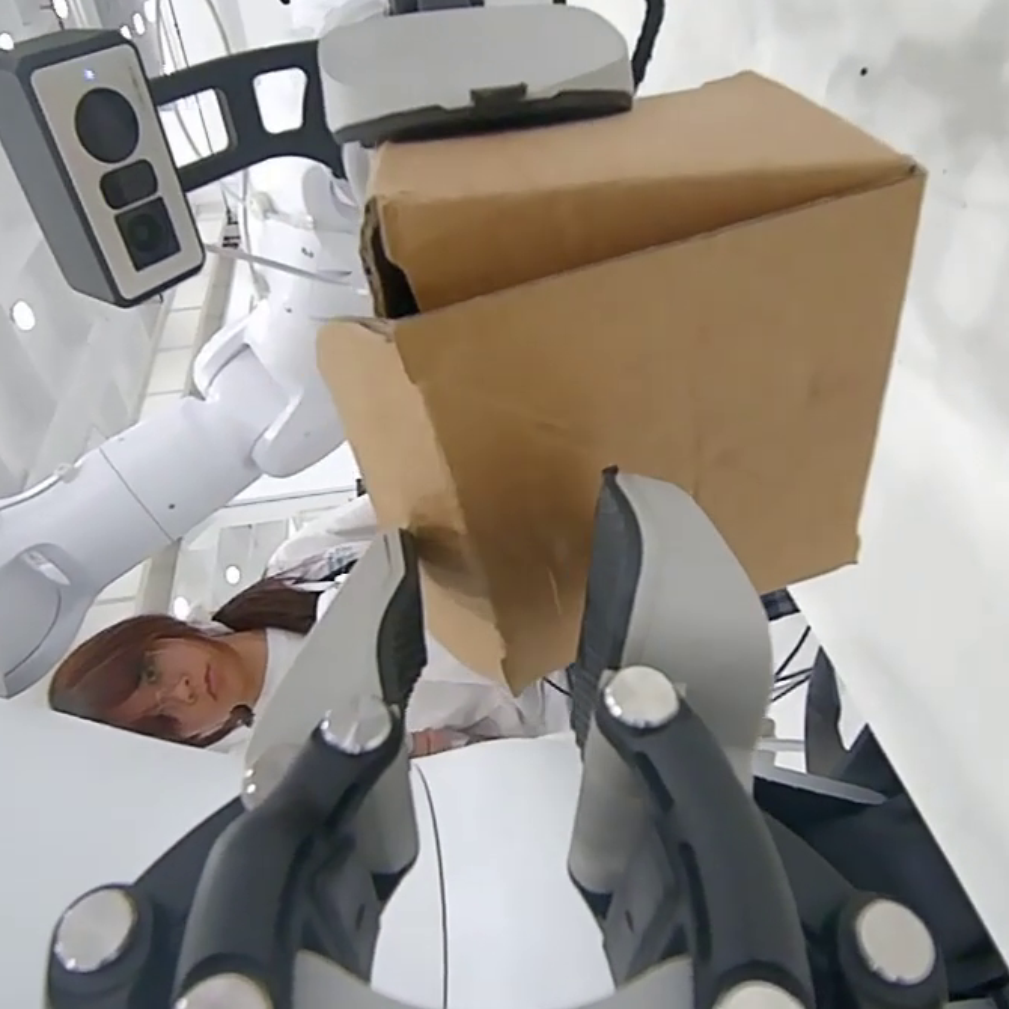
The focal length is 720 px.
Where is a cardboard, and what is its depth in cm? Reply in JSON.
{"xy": [675, 286], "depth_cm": 11.4}
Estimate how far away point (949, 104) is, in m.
0.20
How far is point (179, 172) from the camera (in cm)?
21.3
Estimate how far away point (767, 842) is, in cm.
7.1
